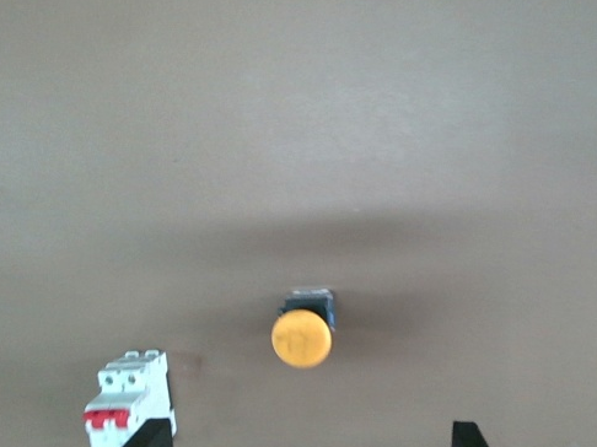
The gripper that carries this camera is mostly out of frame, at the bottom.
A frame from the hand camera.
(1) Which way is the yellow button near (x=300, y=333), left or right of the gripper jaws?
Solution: left
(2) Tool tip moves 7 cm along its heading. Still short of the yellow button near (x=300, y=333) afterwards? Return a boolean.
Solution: true
